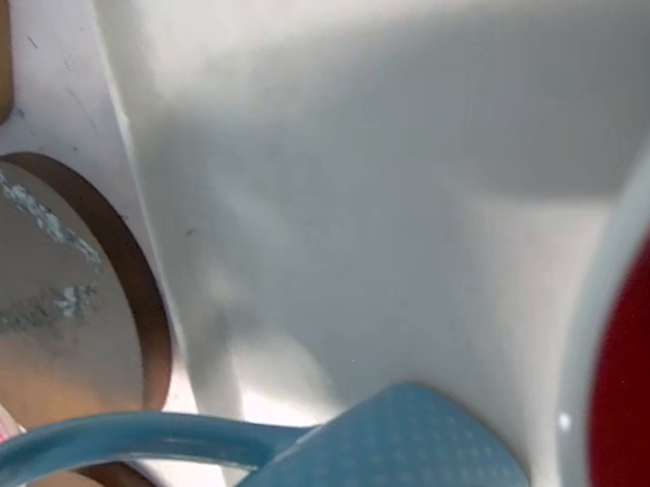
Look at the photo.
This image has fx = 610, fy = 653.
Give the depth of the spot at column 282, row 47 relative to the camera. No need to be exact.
approximately 16 cm
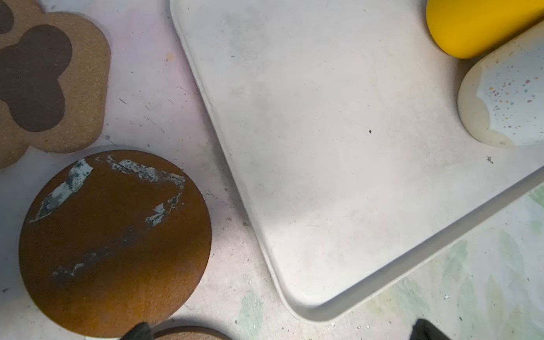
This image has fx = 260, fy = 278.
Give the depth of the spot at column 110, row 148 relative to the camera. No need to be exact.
approximately 19 cm
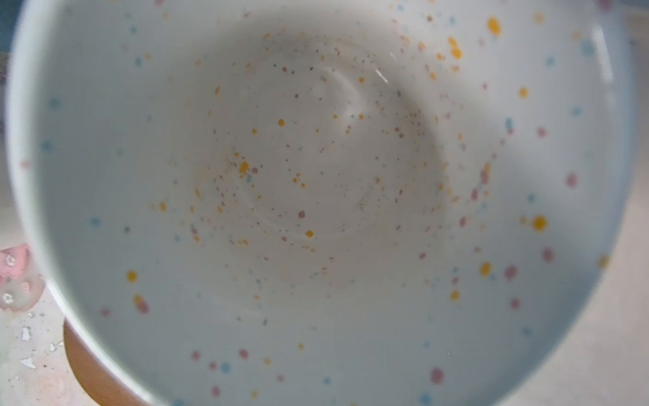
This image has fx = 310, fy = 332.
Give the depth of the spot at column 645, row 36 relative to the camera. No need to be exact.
approximately 17 cm
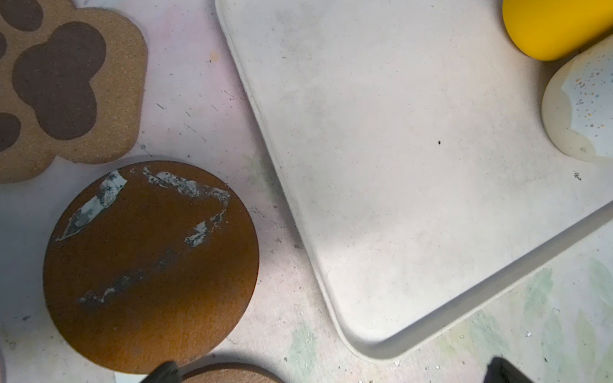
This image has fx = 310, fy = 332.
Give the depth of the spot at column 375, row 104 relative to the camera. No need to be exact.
approximately 23 cm
